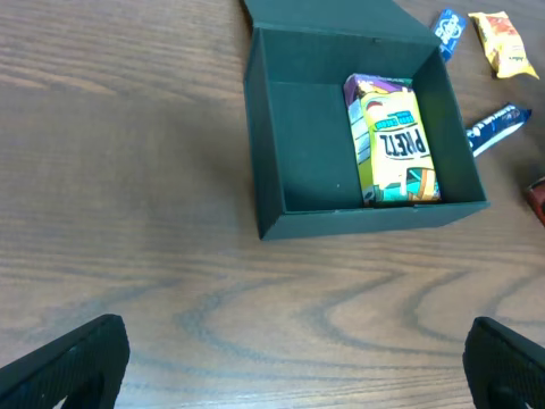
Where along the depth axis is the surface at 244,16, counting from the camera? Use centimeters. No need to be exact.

~44 centimeters

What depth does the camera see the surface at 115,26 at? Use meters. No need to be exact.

~0.40 meters

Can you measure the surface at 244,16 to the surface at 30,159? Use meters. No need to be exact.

~0.28 meters

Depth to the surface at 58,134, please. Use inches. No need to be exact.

~14 inches

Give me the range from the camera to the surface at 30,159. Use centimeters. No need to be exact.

~33 centimeters

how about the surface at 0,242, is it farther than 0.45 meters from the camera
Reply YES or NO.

NO

